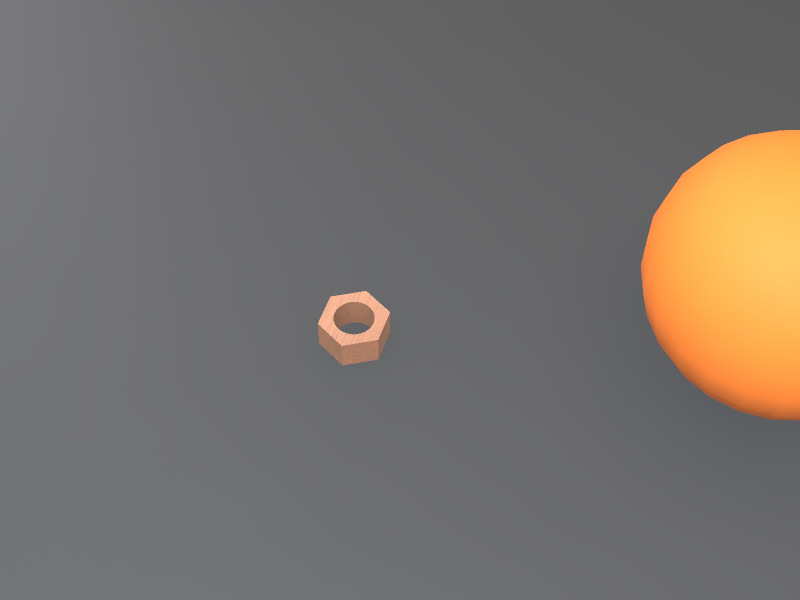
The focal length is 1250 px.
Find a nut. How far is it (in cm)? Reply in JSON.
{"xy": [351, 313], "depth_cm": 38.5}
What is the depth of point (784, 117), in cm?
44.8
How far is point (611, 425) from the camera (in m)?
0.365
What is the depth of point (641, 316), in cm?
39.1
